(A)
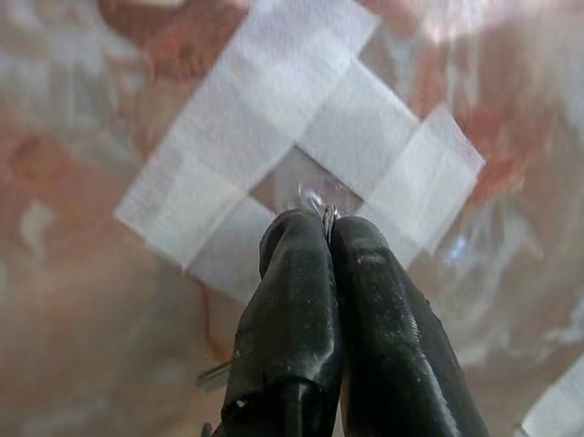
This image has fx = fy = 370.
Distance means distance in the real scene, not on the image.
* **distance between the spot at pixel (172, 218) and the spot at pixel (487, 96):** 119 mm
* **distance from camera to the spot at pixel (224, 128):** 114 mm
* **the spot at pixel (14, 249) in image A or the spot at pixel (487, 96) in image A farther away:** the spot at pixel (487, 96) in image A
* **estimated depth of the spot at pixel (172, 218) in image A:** 117 mm
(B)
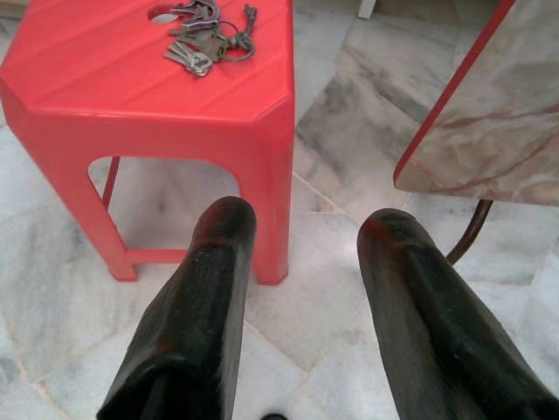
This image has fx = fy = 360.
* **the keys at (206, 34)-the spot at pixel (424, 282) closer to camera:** the spot at pixel (424, 282)
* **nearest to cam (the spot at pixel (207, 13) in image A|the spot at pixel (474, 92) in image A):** the spot at pixel (207, 13) in image A
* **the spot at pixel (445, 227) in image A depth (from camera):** 145 mm
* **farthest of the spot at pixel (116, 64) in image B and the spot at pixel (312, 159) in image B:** the spot at pixel (312, 159) in image B
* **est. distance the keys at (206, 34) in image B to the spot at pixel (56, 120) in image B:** 157 mm
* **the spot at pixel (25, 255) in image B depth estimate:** 692 mm
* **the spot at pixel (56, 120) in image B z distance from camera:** 303 mm
